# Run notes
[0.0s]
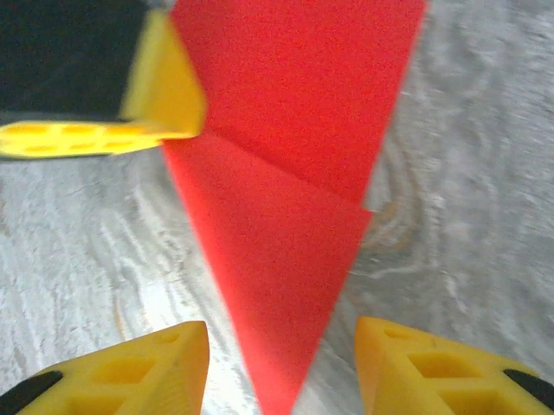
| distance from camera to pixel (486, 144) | 13.6cm. |
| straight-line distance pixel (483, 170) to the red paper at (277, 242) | 8.8cm. |
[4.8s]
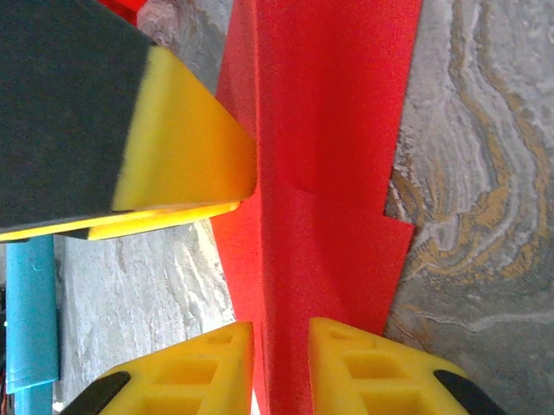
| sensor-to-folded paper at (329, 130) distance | 10.8cm. |
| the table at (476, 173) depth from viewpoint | 8.0cm. |
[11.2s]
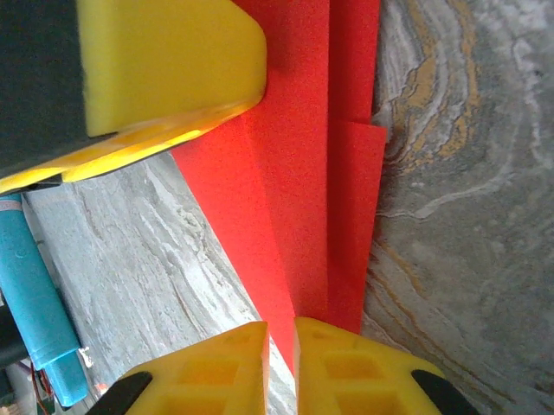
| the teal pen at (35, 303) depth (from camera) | 26.6cm. |
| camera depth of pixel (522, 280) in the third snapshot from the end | 12.4cm. |
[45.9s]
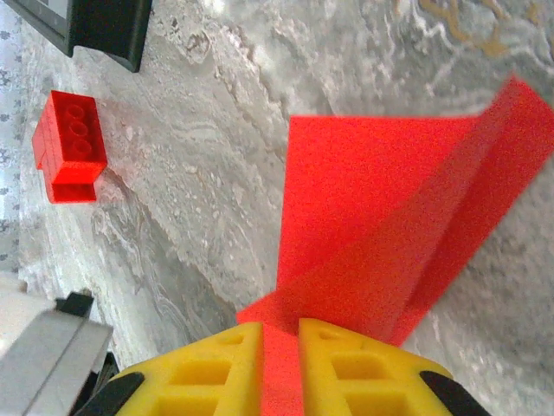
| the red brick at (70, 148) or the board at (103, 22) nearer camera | The board. |
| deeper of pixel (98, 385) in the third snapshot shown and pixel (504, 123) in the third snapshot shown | Pixel (98, 385) in the third snapshot shown. |
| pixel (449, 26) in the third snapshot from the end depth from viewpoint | 8.8cm. |
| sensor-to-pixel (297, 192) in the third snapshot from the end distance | 11.3cm. |
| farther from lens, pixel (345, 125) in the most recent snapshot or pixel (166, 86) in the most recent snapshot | Pixel (166, 86) in the most recent snapshot. |
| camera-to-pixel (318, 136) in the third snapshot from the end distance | 11.0cm. |
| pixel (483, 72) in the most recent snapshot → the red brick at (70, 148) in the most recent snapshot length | 27.3cm. |
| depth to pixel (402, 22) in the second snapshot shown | 9.6cm. |
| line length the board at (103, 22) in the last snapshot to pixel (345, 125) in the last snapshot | 17.7cm. |
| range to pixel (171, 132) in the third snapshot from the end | 7.0cm. |
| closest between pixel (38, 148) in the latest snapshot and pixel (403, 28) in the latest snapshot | Pixel (403, 28) in the latest snapshot. |
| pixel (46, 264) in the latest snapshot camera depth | 42.3cm. |
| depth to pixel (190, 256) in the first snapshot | 15.5cm. |
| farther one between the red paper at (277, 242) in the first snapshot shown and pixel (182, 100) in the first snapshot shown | The red paper at (277, 242) in the first snapshot shown. |
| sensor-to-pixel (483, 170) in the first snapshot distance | 13.5cm. |
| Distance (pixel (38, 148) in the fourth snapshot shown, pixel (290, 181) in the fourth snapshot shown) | 27.1cm. |
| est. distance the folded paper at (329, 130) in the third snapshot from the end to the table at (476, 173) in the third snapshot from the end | 4.5cm. |
